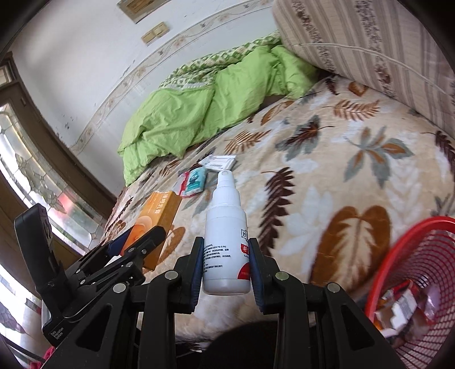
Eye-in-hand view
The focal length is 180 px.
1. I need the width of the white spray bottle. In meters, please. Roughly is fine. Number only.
0.03
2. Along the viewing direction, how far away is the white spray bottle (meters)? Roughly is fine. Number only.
0.10
